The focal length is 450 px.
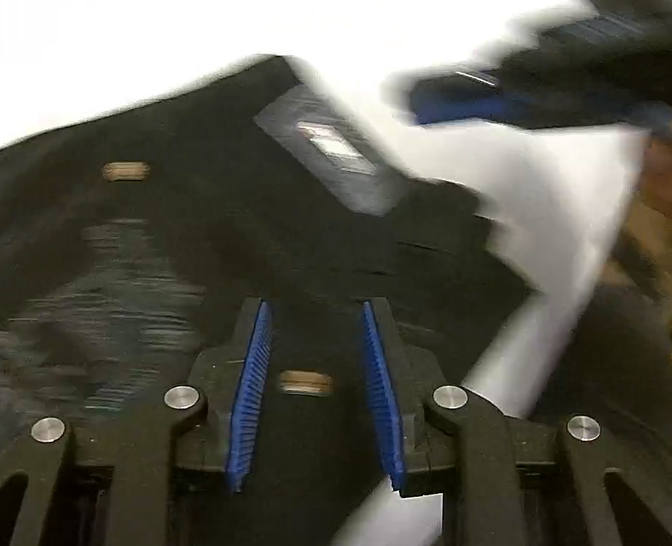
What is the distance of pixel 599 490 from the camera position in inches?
2.30

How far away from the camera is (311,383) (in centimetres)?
21.9

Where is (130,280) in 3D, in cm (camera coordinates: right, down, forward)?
(-10.4, 0.6, 21.6)

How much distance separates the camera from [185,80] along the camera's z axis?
1.064ft

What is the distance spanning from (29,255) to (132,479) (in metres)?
0.20

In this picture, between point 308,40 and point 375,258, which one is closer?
point 375,258

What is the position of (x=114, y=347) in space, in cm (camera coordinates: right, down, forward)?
(-10.5, 3.8, 19.7)

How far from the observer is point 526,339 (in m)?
0.29

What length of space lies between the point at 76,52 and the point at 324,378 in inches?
13.12

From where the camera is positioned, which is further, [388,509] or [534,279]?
[534,279]

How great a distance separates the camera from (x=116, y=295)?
0.21 m

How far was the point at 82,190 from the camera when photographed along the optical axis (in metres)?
0.23

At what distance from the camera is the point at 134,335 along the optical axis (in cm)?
20.3

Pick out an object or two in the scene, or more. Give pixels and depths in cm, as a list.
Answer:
- white bed (111, 7): 35.3 cm

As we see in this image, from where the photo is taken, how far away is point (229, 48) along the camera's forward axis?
357 mm

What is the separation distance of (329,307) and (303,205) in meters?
0.07

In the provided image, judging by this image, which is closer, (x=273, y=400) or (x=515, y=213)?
(x=273, y=400)

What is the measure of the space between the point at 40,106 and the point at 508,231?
0.37 m
